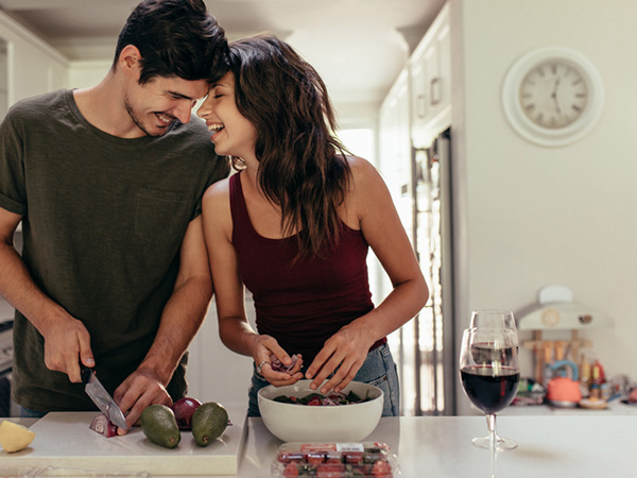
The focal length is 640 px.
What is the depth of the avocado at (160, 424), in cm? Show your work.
Opposite edges: (160, 404), (160, 446)
Real size ≈ 6.6 cm
Size in pixels = 446 - 404 = 42 px
Distance = focal length × real size / size in pixels = 640 × 6.6 / 42 = 100.6 cm
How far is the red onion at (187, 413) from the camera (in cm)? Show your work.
Opposite edges: (193, 398), (179, 429)
Real size ≈ 5.9 cm
Size in pixels = √((193 - 179)² + (429 - 398)²) = 34 px
Distance = focal length × real size / size in pixels = 640 × 5.9 / 34 = 111.1 cm
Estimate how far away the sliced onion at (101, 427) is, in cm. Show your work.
Opposite edges: (92, 420), (117, 433)
Real size ≈ 4.9 cm
Size in pixels = √((117 - 92)² + (433 - 420)²) = 28 px
Distance = focal length × real size / size in pixels = 640 × 4.9 / 28 = 112.0 cm
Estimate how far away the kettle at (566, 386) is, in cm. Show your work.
Opposite edges: (564, 359), (564, 407)
Real size ≈ 20.4 cm
Size in pixels = 407 - 359 = 48 px
Distance = focal length × real size / size in pixels = 640 × 20.4 / 48 = 272.0 cm
